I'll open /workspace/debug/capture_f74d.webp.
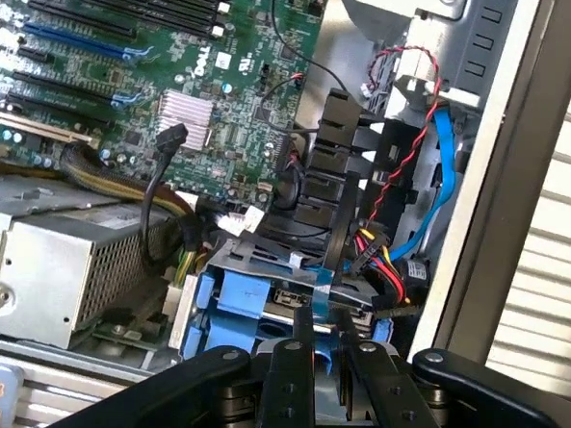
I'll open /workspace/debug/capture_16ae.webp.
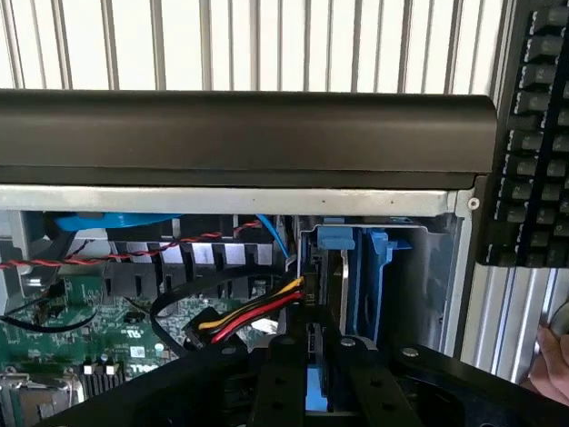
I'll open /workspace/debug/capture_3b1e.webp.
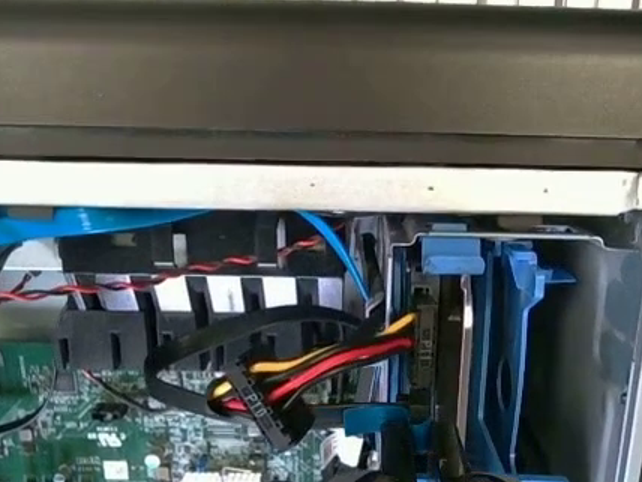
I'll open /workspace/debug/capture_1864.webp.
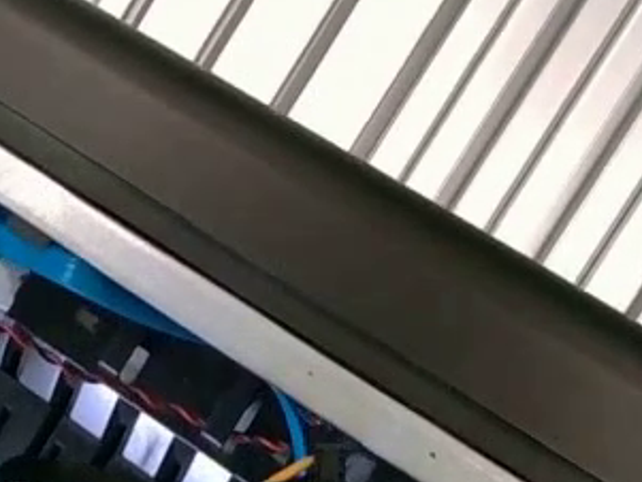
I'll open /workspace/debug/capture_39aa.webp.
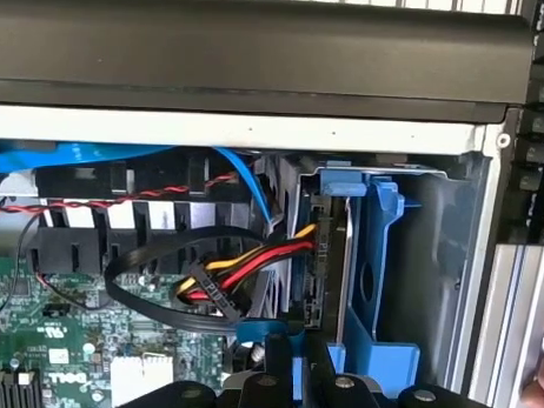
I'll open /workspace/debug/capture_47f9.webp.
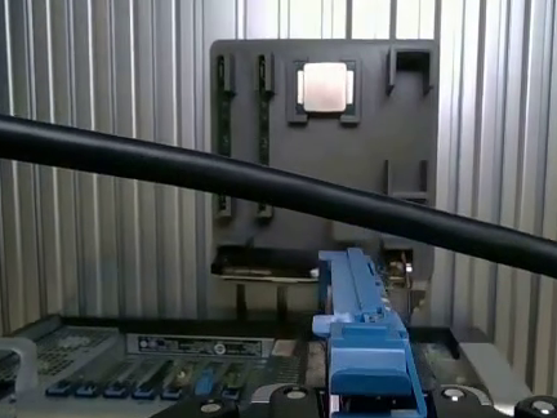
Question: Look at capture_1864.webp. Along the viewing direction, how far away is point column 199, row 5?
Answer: 37.4 cm, roughly.

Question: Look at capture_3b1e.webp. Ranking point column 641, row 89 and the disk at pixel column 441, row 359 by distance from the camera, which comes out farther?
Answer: That's the disk at pixel column 441, row 359.

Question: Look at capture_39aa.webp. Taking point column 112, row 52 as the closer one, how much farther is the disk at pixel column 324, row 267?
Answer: About 4.2 cm.

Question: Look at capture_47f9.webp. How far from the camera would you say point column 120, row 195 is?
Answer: I'd estimate 50.2 cm.

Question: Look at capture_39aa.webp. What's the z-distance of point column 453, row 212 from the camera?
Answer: The depth is 20.6 cm.

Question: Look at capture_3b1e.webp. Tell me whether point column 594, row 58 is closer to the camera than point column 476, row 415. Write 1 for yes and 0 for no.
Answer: 1

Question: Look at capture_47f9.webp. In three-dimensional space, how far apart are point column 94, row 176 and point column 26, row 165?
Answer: Best guess: 6.8 cm.

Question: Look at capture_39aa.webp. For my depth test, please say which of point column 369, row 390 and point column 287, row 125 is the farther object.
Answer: I'd go with point column 287, row 125.

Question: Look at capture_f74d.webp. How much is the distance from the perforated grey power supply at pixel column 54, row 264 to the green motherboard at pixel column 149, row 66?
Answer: roughly 21.0 cm

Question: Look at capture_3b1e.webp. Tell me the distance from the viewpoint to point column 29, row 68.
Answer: 14.3 cm from the camera.

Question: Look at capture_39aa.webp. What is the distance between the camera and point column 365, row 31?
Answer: 15.5 cm from the camera.

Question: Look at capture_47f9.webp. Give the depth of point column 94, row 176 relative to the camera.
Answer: Estimated at 50.2 cm.

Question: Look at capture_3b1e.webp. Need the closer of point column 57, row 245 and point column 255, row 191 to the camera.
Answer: Point column 255, row 191, it seems.

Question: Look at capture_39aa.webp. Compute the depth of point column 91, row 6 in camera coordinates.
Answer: Point column 91, row 6 sits about 14.6 cm away.

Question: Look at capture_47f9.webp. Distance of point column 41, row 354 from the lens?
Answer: 43.9 cm, roughly.

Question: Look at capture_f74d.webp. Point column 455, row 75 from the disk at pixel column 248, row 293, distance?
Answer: Best guess: 20.6 cm.

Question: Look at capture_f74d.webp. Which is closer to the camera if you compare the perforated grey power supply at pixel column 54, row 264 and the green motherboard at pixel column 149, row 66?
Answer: The perforated grey power supply is closer to the camera.

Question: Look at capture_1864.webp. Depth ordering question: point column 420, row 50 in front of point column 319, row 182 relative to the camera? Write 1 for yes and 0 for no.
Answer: 0

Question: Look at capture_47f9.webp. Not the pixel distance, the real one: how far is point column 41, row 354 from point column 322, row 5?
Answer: Best guess: 39.1 cm.

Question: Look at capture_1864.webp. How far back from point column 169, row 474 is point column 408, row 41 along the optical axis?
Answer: Around 11.7 cm deeper.

